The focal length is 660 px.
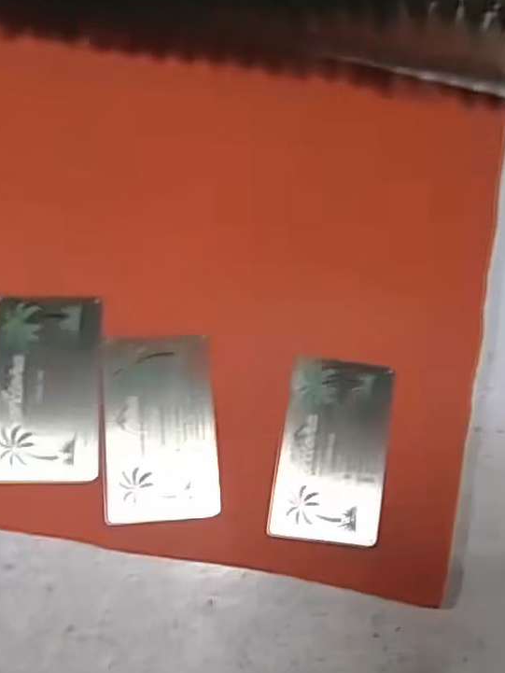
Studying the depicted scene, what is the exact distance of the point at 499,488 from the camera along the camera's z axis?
0.305 m

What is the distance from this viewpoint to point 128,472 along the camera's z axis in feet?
1.001

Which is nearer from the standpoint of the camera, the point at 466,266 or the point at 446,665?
the point at 446,665

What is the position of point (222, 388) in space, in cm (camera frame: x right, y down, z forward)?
(-1.3, 2.7, 31.7)

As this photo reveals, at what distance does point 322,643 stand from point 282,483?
7.9 centimetres

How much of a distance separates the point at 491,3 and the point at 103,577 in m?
0.362

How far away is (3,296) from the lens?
1.094 feet

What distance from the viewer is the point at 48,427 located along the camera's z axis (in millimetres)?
312

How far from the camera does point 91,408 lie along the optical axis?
12.43 inches

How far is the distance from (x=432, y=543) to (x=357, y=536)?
0.120 feet

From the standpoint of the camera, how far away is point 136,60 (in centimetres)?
36.3

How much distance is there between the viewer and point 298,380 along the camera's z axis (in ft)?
1.036

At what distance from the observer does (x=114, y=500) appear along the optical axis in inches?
11.85

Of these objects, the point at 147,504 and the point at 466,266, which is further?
the point at 466,266

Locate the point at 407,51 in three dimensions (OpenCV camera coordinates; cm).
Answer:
(8.9, -15.4, 39.0)

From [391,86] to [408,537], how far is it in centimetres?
23.0

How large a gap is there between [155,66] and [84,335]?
0.461 feet

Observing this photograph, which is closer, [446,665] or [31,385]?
[446,665]

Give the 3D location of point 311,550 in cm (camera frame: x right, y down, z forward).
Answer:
(2.8, 10.0, 29.1)

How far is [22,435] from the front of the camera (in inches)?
12.22
